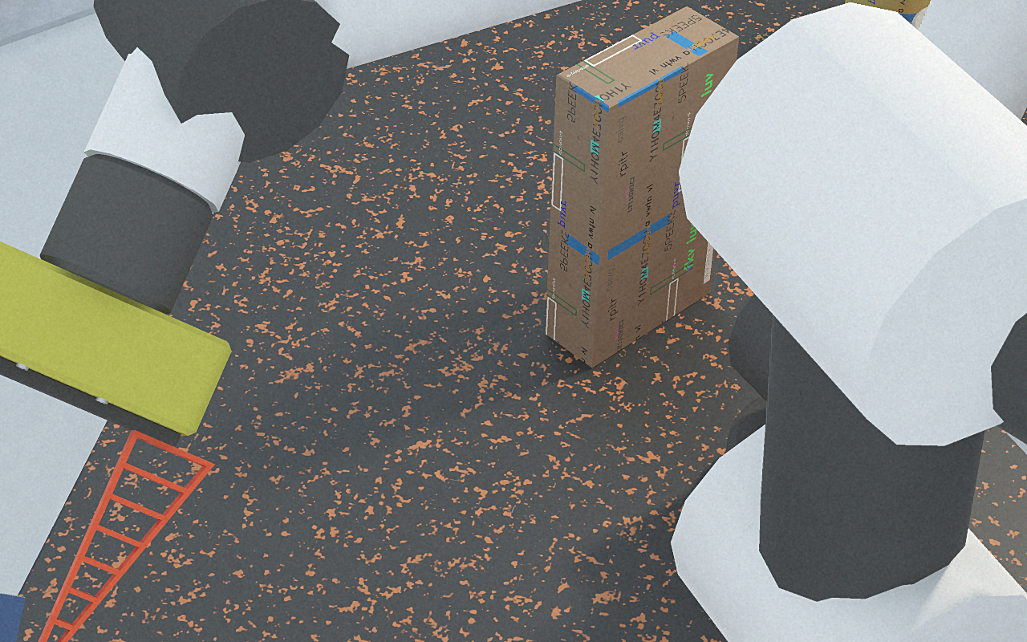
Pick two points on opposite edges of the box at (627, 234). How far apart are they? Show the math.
Physical size ~ 19.2 cm
Opposite edges: (614, 353), (651, 25)
Size in pixels = sqrt((651 - 614)**2 + (353 - 25)**2) = 330 px
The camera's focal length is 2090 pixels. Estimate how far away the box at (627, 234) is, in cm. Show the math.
Depth = focal length * physical size / size in pixels = 2090 * 19.2 / 330 = 121.6 cm
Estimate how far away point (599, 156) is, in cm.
108.0
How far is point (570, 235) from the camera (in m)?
1.133
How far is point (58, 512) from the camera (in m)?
2.221
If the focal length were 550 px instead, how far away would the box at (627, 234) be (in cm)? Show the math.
Depth = focal length * physical size / size in pixels = 550 * 19.2 / 330 = 32.0 cm
